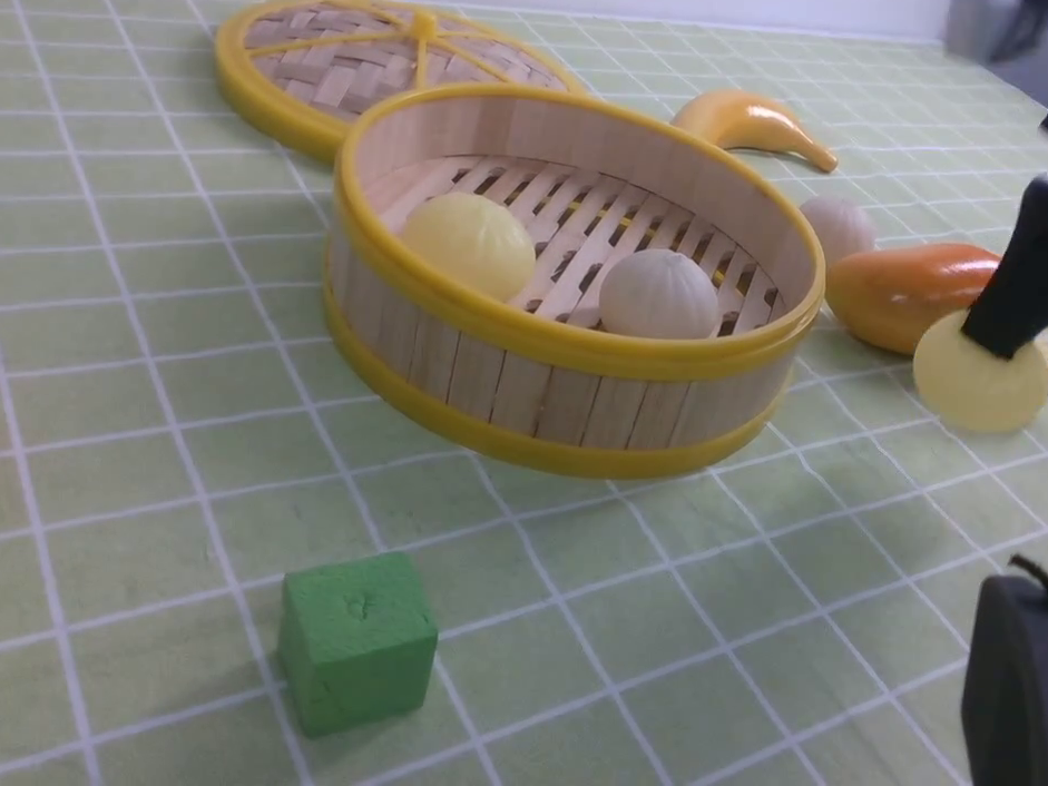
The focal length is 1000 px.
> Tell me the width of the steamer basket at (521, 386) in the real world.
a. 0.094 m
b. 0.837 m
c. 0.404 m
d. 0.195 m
d
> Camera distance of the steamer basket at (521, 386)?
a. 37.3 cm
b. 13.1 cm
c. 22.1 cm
a
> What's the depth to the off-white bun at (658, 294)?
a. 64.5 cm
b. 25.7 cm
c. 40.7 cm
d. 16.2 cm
c
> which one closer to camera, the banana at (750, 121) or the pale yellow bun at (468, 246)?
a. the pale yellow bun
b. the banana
a
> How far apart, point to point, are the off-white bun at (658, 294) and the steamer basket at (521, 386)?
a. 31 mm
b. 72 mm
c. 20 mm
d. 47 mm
b
